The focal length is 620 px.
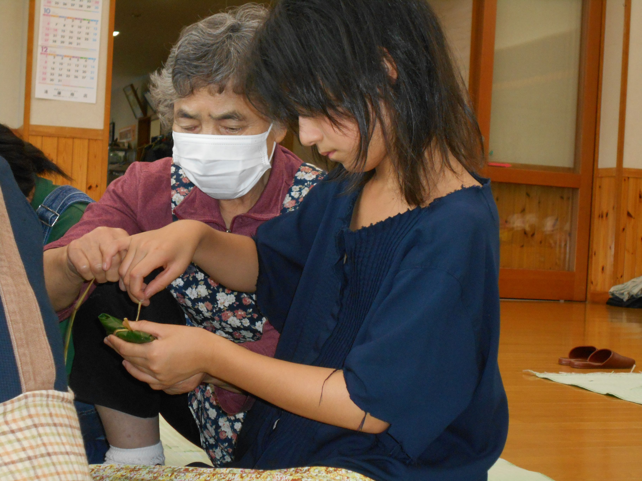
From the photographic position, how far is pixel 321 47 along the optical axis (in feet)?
2.73

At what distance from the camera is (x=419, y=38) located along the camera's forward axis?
33.9 inches

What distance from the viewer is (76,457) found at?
415 mm

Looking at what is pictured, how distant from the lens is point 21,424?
1.28 feet

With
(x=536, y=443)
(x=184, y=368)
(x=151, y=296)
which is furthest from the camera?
(x=536, y=443)

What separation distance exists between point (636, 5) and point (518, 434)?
15.9ft

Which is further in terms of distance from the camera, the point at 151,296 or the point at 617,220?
the point at 617,220

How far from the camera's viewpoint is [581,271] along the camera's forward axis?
5.46m

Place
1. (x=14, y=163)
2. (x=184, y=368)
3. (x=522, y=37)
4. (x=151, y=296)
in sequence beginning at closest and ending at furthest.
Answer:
(x=184, y=368)
(x=151, y=296)
(x=14, y=163)
(x=522, y=37)

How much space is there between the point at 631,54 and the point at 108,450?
5446mm

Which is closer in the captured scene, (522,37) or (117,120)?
(522,37)

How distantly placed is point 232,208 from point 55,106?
8.69 feet

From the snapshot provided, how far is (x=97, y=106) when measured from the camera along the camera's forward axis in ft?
12.2

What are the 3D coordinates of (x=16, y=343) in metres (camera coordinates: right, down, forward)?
(-0.20, 0.07, 0.40)

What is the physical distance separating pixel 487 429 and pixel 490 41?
4732 mm

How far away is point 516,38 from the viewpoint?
17.1 feet

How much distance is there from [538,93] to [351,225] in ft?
15.8

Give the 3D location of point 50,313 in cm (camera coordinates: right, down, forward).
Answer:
(-20, 5, 45)

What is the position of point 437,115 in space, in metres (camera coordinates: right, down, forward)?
(0.17, -0.18, 0.88)

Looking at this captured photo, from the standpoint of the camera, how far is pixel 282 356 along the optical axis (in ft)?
3.52

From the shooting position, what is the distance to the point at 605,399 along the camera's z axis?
7.16 ft

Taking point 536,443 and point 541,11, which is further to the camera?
point 541,11

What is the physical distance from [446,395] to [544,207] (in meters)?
5.00
